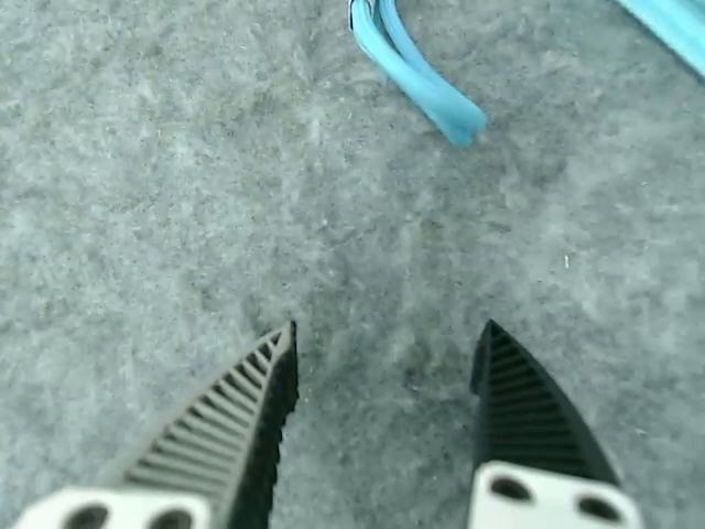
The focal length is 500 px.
1. pixel [192, 166] further than 3 inches from cam
Format: JSON
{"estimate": true}
2. Give me the range from the camera to pixel [253, 326]. Give it in inches. Format: JSON
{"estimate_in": 5.7}
3. Report the depth value at pixel [620, 151]. Give it in inches. Format: JSON
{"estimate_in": 5.7}
4. Checking: how far is pixel [468, 367] from my camera right now? Give it in inches. Format: JSON
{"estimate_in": 5.4}
5. What depth would a depth sensor at the camera report for pixel [311, 432]? Give it in inches. Format: JSON
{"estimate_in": 5.5}
6. What's the depth of pixel [61, 387] in this frame? Give it in inches. Format: JSON
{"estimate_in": 5.8}
7. I'd like the distance from the camera to pixel [33, 197]. Give it in inches. Format: JSON
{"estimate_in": 6.2}
